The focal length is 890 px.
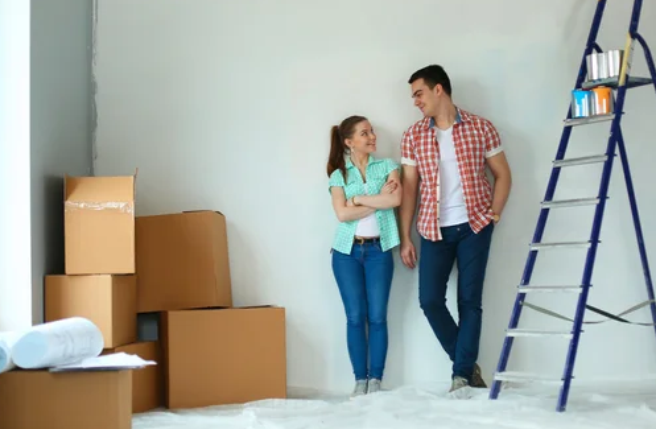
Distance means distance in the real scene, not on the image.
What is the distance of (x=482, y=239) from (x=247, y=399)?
1395 millimetres

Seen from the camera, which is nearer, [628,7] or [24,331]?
[24,331]

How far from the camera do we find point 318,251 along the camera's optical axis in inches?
187

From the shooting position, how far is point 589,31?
4.70 meters

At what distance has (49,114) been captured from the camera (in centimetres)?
415

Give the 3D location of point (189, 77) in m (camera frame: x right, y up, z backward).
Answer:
(-0.75, 0.74, -4.83)

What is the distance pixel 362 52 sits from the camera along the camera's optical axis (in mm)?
4777

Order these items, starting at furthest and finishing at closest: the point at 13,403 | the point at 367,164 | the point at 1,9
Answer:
the point at 367,164, the point at 1,9, the point at 13,403

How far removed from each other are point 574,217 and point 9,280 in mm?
2796

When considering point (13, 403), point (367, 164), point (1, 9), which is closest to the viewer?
point (13, 403)

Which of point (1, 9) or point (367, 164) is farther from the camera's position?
point (367, 164)

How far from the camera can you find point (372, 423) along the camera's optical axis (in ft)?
11.7

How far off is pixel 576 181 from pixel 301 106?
1.51m

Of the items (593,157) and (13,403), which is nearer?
(13,403)

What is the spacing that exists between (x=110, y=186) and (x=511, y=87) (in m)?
2.15

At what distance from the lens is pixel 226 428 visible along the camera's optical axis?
11.7 ft

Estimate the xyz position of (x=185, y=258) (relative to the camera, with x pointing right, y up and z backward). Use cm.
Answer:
(-70, -21, -438)

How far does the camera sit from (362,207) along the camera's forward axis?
450 centimetres

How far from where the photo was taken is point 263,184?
15.7ft

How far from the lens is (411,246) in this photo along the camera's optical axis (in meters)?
4.60

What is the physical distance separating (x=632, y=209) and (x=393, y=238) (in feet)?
3.91

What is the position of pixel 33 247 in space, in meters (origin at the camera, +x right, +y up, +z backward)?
(-1.27, -0.14, -3.89)

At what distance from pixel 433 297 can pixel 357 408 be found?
0.78 metres
